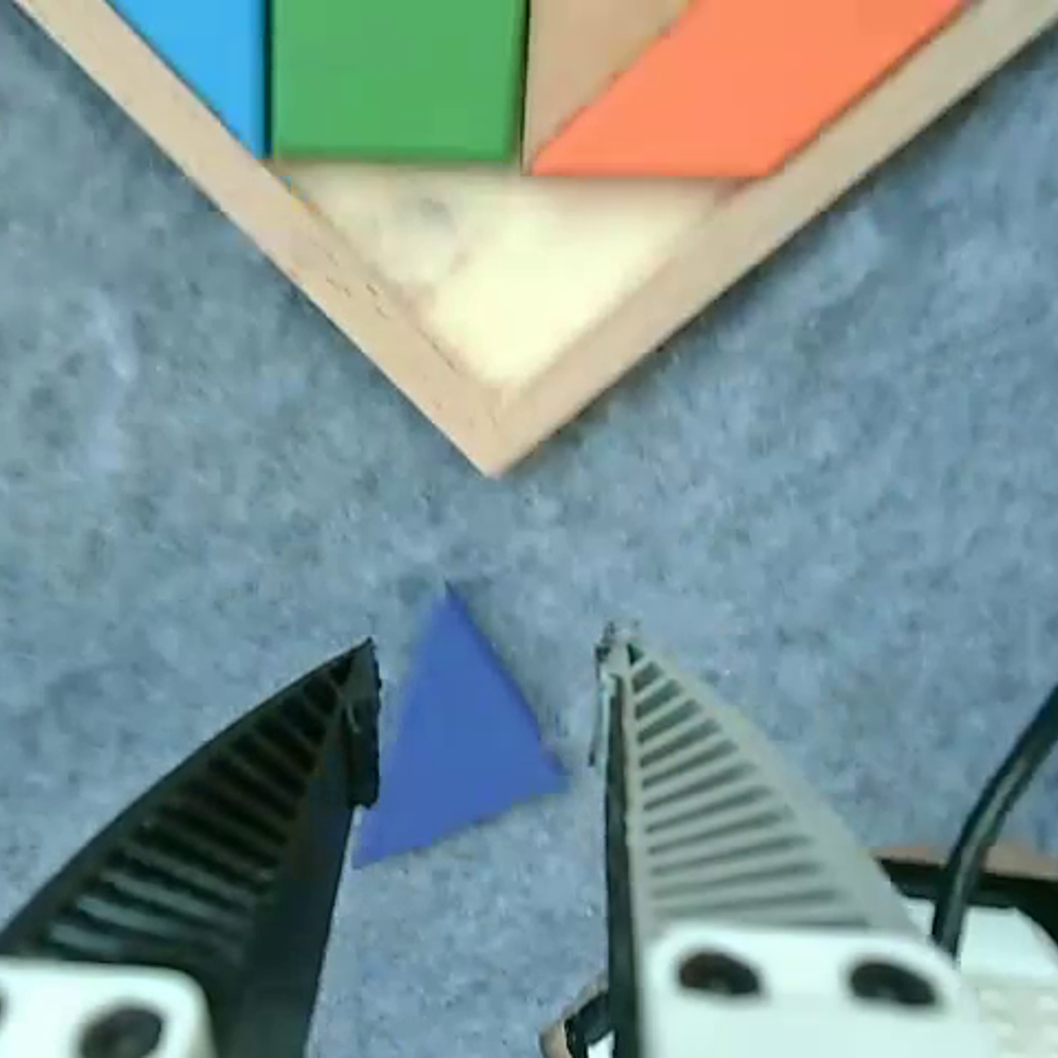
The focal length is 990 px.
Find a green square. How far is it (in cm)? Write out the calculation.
Pixel: (375, 78)
Opposite edges: (274, 80), (523, 80)
Size in pixels = 523 - 274 = 249 px
Real size: about 3.6 cm
Depth = focal length * real size / size in pixels = 990 * 3.6 / 249 = 14.3 cm
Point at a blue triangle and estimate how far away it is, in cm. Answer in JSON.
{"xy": [468, 759], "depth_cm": 18.6}
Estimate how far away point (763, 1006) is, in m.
0.070
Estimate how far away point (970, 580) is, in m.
0.177
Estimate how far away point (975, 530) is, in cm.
17.4
